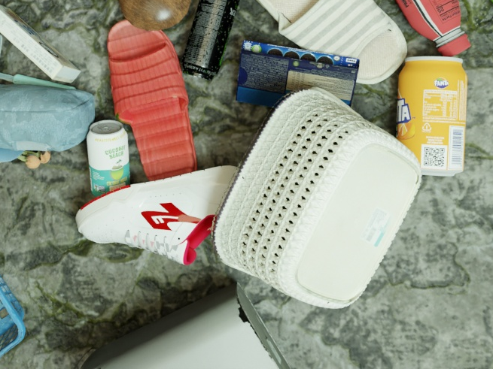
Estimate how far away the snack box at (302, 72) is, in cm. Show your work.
Opposite edges: (238, 70), (354, 88)
Real size across the line of sight ≈ 15.2 cm
Size in pixels = √((354 - 238)² + (88 - 70)²) = 117 px
Focal length ≈ 690 px
Depth = focal length · real size / size in pixels = 690 · 15.2 / 117 = 89.6 cm
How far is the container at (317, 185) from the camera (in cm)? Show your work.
Opposite edges: (360, 115), (273, 288)
Real size across the line of sight ≈ 22.8 cm
Size in pixels = √((360 - 273)² + (288 - 115)²) = 194 px
Depth = focal length · real size / size in pixels = 690 · 22.8 / 194 = 81.1 cm
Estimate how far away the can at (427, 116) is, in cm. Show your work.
Opposite edges: (434, 56), (430, 175)
Real size across the line of sight ≈ 14.8 cm
Size in pixels = √((434 - 430)² + (175 - 56)²) = 119 px
Depth = focal length · real size / size in pixels = 690 · 14.8 / 119 = 85.8 cm
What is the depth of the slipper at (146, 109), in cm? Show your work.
Opposite edges: (128, 21), (156, 179)
Real size across the line of sight ≈ 22.0 cm
Size in pixels = √((156 - 128)² + (179 - 21)²) = 160 px
Depth = focal length · real size / size in pixels = 690 · 22.0 / 160 = 94.9 cm
